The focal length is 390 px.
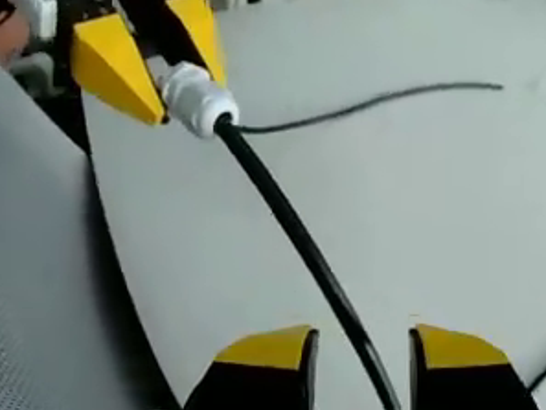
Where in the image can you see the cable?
(293,225)

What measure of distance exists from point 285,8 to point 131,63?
60.1cm

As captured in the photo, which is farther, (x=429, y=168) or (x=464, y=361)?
(x=429, y=168)

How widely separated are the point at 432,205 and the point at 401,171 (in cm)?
4.9

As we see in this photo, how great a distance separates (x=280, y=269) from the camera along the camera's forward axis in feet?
0.996

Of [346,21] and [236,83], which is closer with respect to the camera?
[236,83]

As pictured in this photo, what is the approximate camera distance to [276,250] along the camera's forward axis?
31.5 centimetres

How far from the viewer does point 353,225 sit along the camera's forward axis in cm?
32.7

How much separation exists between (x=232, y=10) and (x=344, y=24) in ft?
0.689

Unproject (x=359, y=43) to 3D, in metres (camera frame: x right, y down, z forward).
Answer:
(0.128, -0.246, 0.546)

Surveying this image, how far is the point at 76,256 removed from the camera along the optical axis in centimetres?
31.1

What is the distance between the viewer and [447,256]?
300 millimetres

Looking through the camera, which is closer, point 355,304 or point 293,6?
point 355,304

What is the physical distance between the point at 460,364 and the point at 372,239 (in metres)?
0.243

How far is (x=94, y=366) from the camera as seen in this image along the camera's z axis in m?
0.244

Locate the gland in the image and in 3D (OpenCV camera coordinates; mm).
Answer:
[195, 103], at (-27, -33, 126)

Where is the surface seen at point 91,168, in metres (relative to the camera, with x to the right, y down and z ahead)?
(-0.203, -0.033, 0.397)

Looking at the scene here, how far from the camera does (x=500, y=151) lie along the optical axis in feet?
1.245

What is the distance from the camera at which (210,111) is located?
0.409ft
